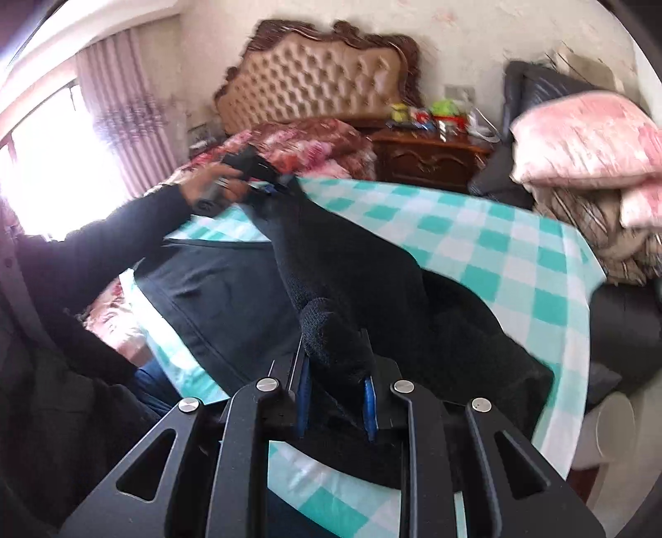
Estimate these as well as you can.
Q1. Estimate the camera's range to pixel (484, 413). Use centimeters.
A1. 6.0 cm

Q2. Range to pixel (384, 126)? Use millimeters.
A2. 1345 mm

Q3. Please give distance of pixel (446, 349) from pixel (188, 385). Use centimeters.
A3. 33.1 cm

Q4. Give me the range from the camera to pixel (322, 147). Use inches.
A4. 46.3 in

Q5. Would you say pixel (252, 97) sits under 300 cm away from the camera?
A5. yes

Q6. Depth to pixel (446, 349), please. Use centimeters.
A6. 23.5 cm

